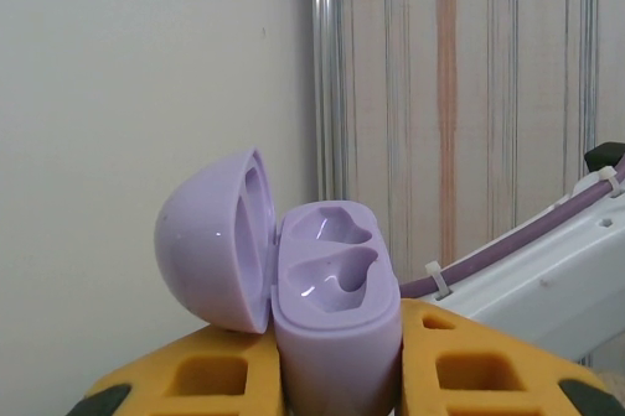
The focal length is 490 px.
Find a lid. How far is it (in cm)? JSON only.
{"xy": [215, 224], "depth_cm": 6.8}
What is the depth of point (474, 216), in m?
0.84
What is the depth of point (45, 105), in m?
0.62
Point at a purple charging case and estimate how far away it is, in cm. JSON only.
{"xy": [318, 274], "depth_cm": 8.0}
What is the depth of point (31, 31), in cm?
59.9
